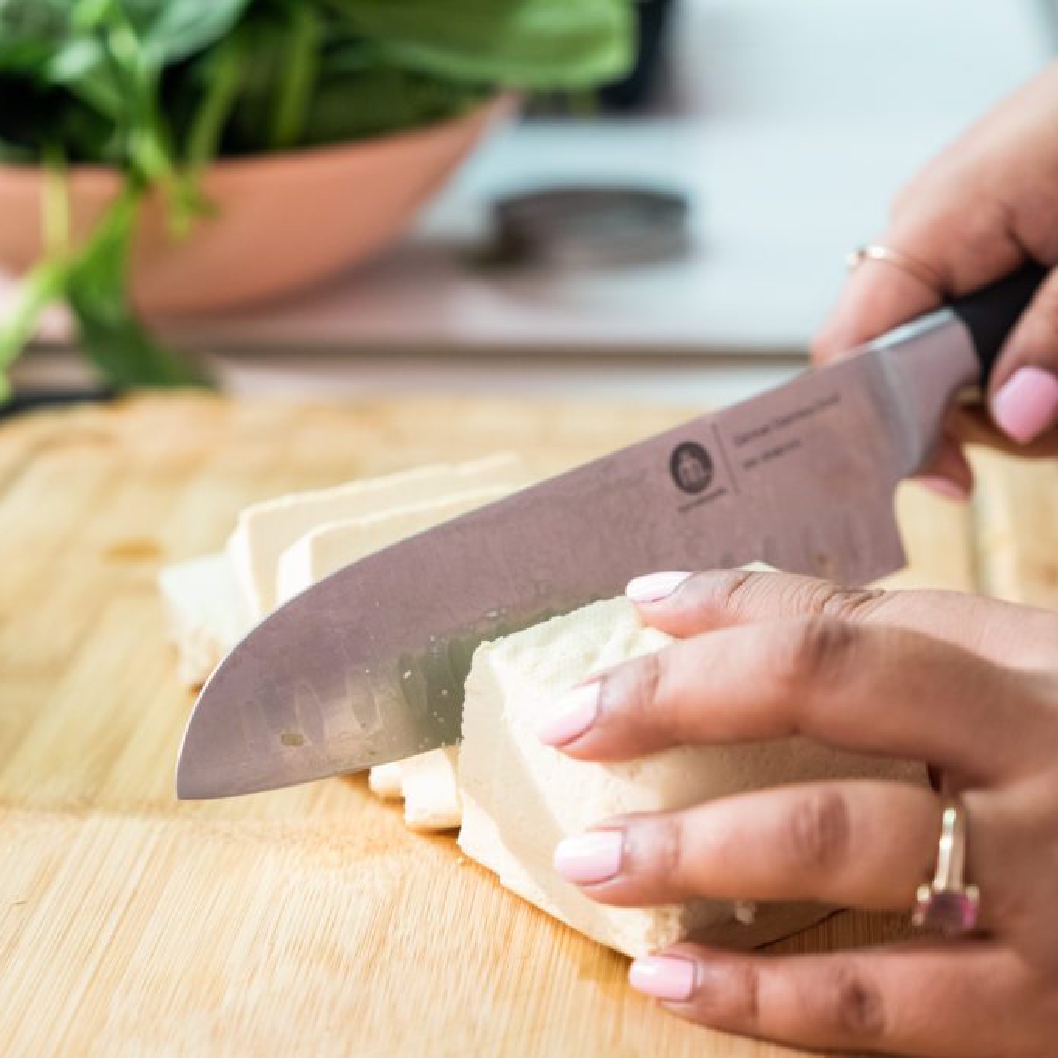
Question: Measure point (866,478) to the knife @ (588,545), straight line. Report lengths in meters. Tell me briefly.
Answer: The estimated distance from the knife @ (588,545) to point (866,478) is 0.076 meters.

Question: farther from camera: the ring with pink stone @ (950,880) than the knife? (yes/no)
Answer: no

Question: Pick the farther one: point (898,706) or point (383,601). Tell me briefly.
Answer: Of point (898,706) and point (383,601), the one sitting further away is point (383,601).

